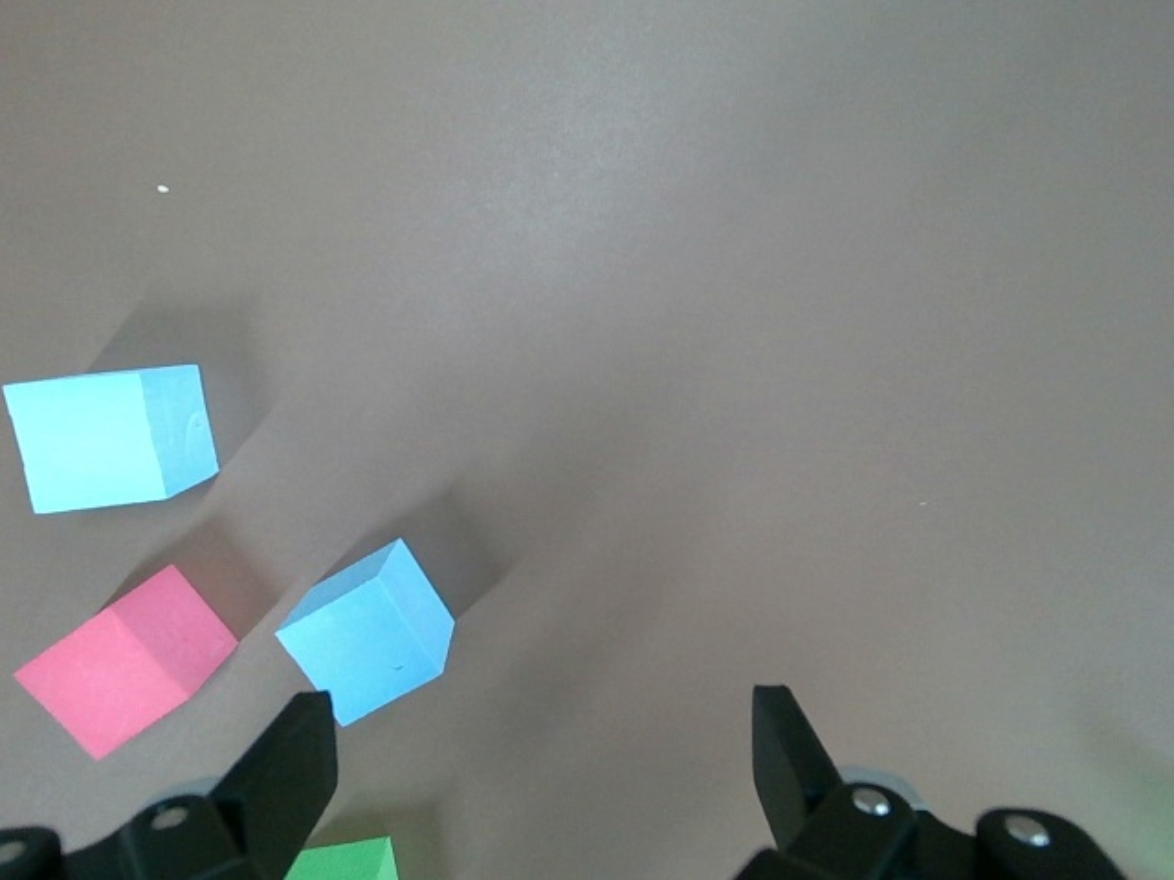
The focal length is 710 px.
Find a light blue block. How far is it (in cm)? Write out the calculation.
Pixel: (103, 439)
Edges: (104, 375), (120, 502)
Size in the image = sqrt((120 - 104)^2 + (502 - 375)^2) = 128 px
Real size: about 5.9 cm
Depth = focal length * real size / size in the image = 710 * 5.9 / 128 = 32.7 cm
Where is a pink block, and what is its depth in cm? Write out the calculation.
Pixel: (136, 660)
Edges: (96, 616), (165, 713)
Size in the image = sqrt((165 - 96)^2 + (713 - 616)^2) = 119 px
Real size: about 5.9 cm
Depth = focal length * real size / size in the image = 710 * 5.9 / 119 = 35.2 cm
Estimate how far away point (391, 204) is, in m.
0.37
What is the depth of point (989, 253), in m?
0.40
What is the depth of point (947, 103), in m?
0.38
